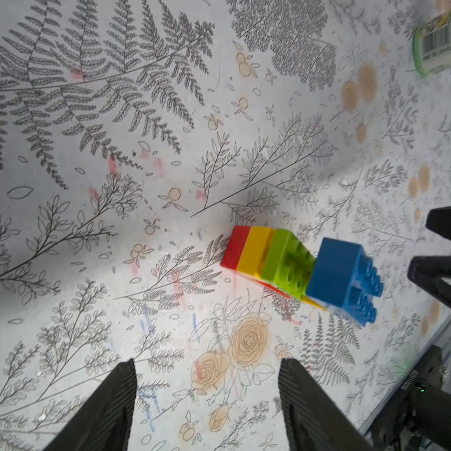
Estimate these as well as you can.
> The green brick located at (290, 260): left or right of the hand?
right
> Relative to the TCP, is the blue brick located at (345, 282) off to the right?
yes
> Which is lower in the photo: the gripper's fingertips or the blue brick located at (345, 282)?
the gripper's fingertips
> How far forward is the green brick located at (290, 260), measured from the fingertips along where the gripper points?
65 mm
